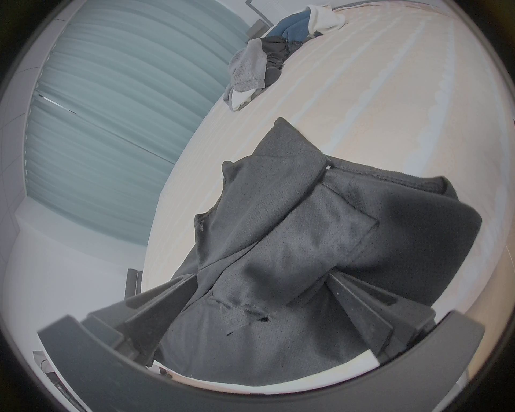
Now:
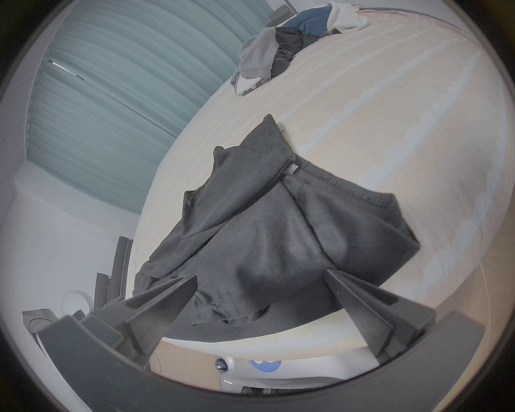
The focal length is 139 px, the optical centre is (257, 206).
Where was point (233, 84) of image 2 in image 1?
[226, 100]
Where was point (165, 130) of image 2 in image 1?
[162, 158]
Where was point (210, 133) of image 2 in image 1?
[211, 152]
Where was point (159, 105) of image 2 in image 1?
[153, 133]
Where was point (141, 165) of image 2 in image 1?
[143, 195]
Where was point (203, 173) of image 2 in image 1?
[212, 192]
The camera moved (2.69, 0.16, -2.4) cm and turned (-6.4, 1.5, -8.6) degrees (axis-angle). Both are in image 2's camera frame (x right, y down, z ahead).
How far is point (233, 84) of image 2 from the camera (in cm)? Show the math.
In image 1: (226, 100)
Lens distortion: too large to triangulate
Estimated depth: about 39.6 cm
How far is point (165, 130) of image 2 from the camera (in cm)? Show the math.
In image 1: (162, 158)
Lens distortion: too large to triangulate
Estimated depth: about 133.0 cm
